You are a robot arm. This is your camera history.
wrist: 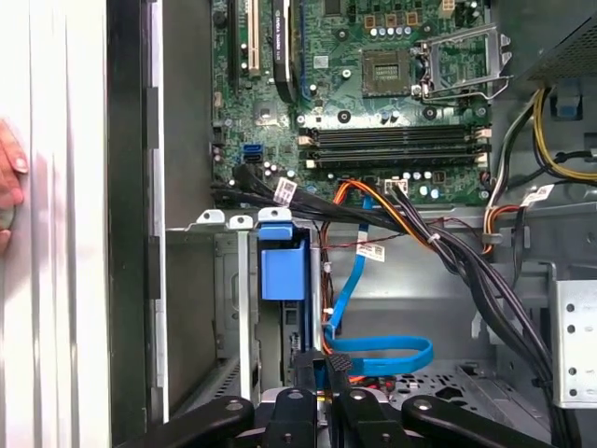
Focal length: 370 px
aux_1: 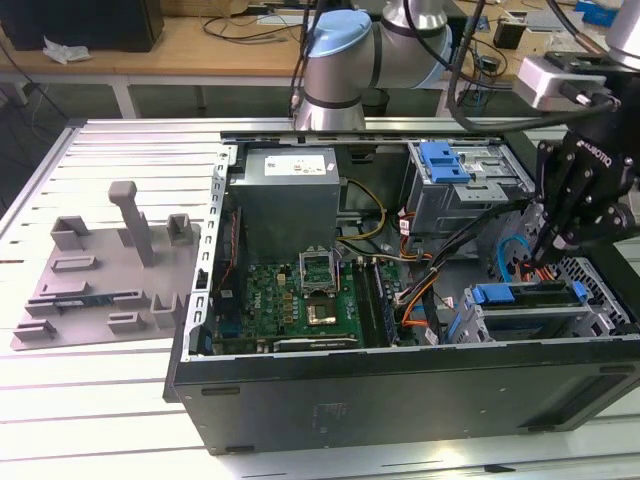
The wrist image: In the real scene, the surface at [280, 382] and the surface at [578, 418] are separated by 6.3 inches, point to point.
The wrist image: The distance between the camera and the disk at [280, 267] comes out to 7.6 inches.
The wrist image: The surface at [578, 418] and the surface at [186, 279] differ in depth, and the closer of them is the surface at [578, 418].
